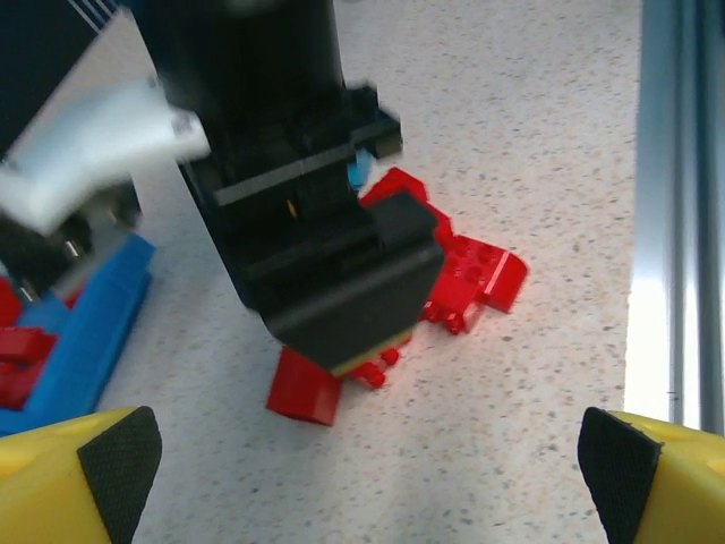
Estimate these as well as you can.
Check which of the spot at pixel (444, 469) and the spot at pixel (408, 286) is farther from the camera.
the spot at pixel (444, 469)

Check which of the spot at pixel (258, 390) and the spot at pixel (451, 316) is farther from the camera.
the spot at pixel (258, 390)

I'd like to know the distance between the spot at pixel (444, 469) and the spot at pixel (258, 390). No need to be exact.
approximately 5 inches

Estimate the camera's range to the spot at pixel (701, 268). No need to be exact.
approximately 10 inches

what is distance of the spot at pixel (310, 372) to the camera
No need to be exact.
approximately 10 inches

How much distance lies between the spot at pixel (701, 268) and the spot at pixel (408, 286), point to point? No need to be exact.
approximately 8 inches

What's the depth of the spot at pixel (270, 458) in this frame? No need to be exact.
approximately 11 inches

